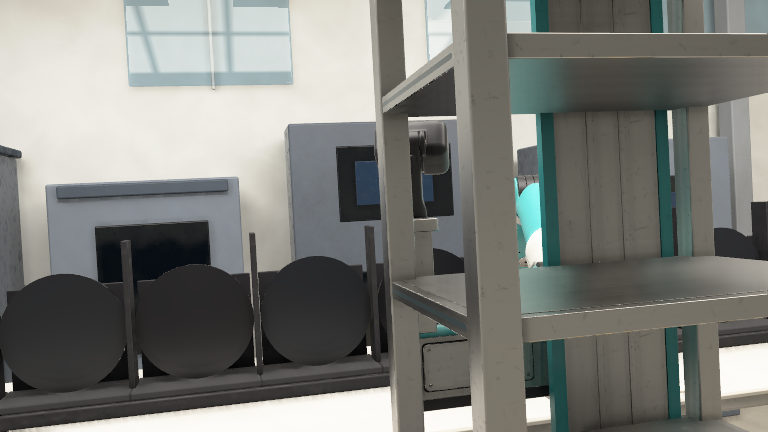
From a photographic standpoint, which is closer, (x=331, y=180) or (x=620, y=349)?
(x=620, y=349)

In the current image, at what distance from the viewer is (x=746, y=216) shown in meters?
4.05

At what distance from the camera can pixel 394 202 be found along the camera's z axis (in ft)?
3.06

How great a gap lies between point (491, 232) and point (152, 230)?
272.2cm

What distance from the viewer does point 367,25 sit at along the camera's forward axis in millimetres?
3684

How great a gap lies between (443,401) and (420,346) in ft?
0.32

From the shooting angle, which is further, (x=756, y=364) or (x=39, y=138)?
(x=39, y=138)

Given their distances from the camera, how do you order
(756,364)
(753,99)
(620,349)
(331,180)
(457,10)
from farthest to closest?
1. (753,99)
2. (331,180)
3. (756,364)
4. (620,349)
5. (457,10)

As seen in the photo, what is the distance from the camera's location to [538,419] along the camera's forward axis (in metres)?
1.55

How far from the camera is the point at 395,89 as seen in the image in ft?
2.79

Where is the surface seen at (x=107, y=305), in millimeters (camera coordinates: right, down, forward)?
(-751, 243, 1800)

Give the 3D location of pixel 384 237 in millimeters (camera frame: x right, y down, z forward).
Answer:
(1, 31, 951)

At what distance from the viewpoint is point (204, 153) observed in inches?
137.71

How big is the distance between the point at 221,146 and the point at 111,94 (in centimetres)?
60.4

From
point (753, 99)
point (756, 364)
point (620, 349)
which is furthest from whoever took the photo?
point (753, 99)

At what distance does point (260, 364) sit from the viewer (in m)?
1.86

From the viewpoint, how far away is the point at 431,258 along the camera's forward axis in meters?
1.02

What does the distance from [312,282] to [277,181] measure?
1743 millimetres

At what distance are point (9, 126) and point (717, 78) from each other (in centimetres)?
339.0

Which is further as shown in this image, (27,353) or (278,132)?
(278,132)

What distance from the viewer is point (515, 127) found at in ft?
12.73

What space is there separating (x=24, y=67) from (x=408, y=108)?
3.09 metres

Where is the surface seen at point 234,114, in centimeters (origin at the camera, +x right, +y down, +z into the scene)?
(-79.7, -54.1, 353.0)
